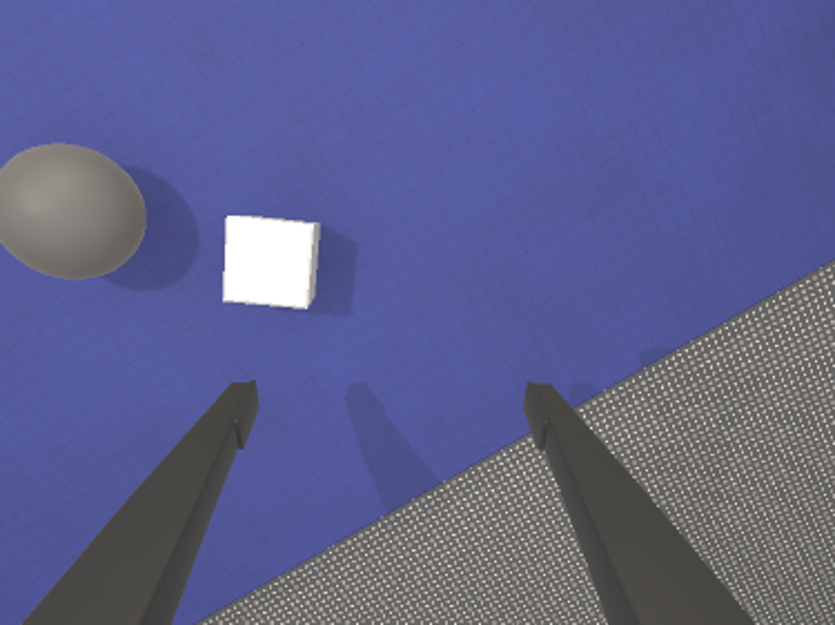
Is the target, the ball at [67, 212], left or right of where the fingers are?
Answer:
left
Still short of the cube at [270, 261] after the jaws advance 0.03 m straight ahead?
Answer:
Yes
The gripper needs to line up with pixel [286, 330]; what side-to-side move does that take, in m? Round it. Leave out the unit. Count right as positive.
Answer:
-0.05
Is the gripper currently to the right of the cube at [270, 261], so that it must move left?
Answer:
Yes
